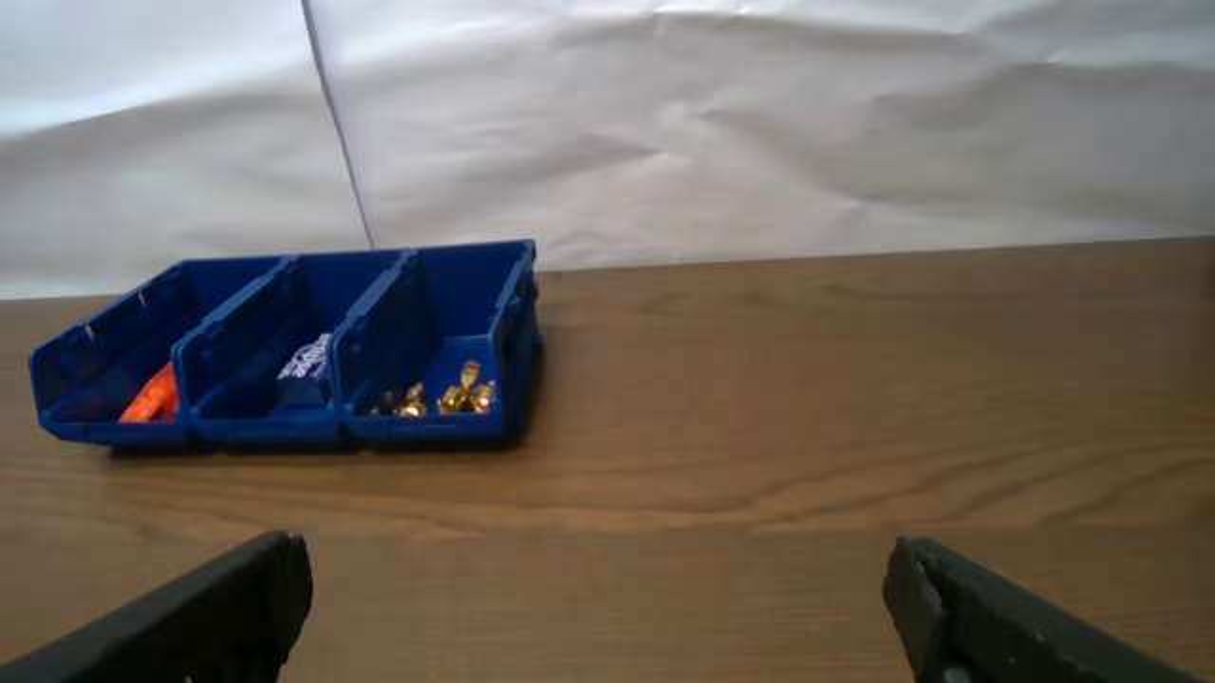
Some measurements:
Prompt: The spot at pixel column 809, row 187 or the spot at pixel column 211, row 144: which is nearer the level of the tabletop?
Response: the spot at pixel column 809, row 187

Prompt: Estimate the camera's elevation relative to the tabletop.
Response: ~24.7 cm

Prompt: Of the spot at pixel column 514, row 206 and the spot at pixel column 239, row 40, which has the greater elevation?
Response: the spot at pixel column 239, row 40

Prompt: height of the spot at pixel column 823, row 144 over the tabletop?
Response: ~10.7 cm

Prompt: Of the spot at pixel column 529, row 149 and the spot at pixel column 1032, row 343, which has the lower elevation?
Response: the spot at pixel column 1032, row 343

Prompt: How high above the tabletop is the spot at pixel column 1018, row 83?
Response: ~14.5 cm

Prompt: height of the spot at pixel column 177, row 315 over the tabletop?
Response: ~5.3 cm

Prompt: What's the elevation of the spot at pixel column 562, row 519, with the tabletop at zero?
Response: ~0.0 cm

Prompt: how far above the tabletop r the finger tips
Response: ~17.0 cm

